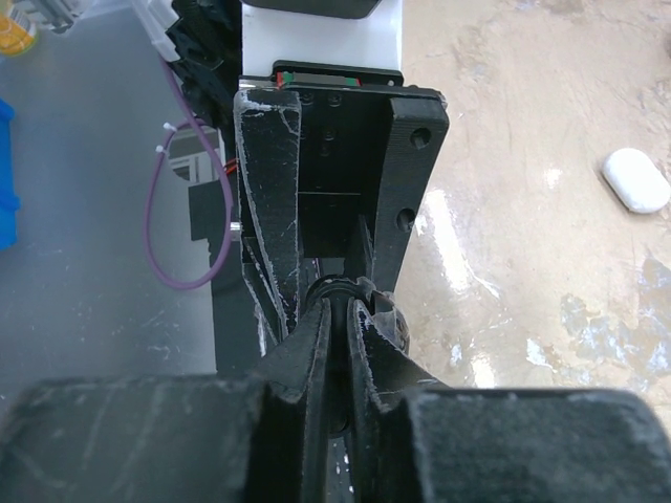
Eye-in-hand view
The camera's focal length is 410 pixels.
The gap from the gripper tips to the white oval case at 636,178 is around thirty-seven centimetres.
